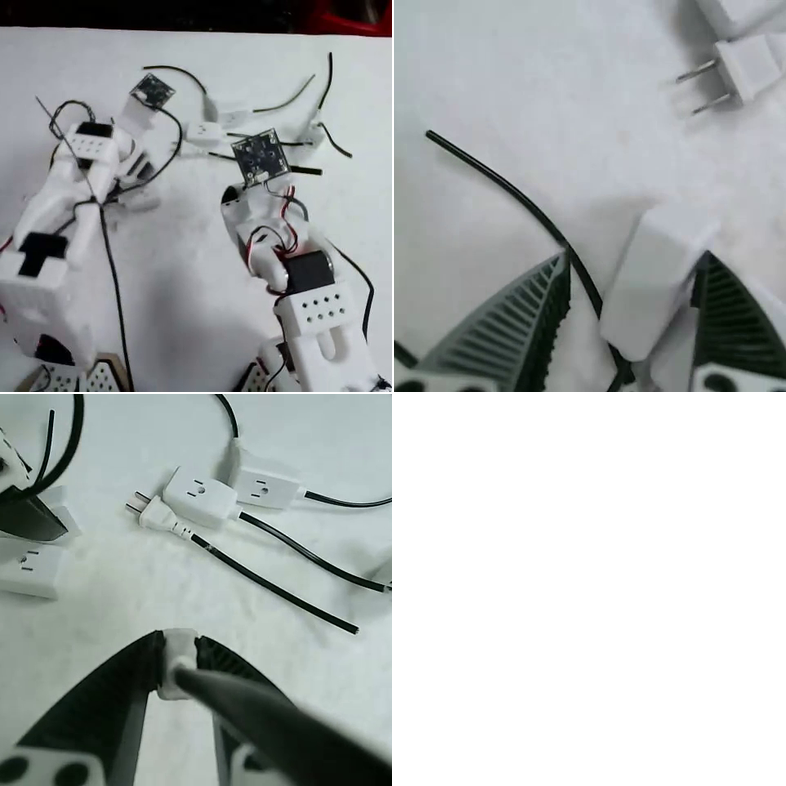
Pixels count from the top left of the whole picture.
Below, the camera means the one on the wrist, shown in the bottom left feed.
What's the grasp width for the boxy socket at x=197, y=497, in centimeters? 3.2 cm.
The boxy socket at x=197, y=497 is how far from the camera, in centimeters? 25.9 cm.
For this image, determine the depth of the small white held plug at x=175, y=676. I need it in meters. 0.113 m.
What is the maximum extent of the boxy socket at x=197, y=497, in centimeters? 5.0 cm.
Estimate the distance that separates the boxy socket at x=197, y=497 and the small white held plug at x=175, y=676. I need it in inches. 6.7 in.
